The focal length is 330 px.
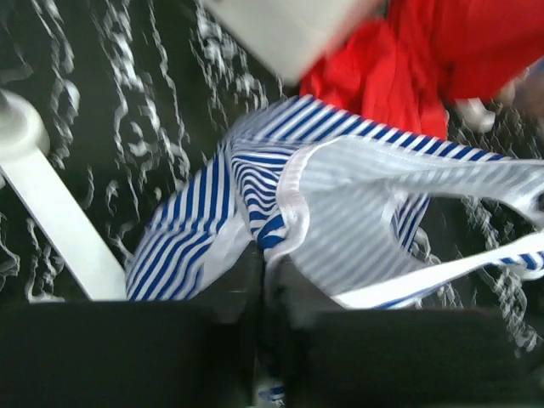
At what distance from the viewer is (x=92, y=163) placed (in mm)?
293

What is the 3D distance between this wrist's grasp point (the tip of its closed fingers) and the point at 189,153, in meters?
0.213

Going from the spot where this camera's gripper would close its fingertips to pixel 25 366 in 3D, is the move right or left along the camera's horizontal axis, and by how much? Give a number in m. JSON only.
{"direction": "left", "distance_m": 0.021}

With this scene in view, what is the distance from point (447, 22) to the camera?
0.355 meters

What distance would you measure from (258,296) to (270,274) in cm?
2.0

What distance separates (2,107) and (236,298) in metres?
0.246

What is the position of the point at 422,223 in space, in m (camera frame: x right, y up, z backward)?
(0.189, -0.021, -0.420)

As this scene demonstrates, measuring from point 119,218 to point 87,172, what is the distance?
0.165 ft

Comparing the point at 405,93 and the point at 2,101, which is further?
the point at 405,93

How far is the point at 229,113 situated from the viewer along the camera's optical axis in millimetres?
365

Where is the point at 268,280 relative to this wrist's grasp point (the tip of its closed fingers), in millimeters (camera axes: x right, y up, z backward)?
(0, -3, 48)

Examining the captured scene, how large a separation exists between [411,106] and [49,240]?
412 mm

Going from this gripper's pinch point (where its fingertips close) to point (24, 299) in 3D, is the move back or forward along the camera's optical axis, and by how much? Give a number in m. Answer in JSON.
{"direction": "forward", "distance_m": 0.094}

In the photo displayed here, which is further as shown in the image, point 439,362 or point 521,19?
point 521,19

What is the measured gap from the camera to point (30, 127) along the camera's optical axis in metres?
0.255

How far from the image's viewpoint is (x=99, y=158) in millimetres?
297

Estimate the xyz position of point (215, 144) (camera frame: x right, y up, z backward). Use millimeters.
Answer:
(-60, 66, -346)

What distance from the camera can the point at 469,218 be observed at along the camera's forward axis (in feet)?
1.511

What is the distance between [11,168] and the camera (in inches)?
9.76

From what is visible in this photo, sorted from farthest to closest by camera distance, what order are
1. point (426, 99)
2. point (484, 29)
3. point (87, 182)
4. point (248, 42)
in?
point (426, 99) > point (248, 42) > point (484, 29) > point (87, 182)

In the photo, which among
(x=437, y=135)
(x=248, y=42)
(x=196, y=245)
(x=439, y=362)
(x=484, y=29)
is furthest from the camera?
(x=437, y=135)

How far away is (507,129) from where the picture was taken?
1.884 feet

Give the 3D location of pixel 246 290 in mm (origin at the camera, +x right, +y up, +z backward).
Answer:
(-7, -22, -89)

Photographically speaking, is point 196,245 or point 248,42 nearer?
point 196,245

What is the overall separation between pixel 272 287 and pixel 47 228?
8.89 inches

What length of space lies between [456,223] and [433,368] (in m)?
0.477

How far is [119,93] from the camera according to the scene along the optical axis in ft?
1.063
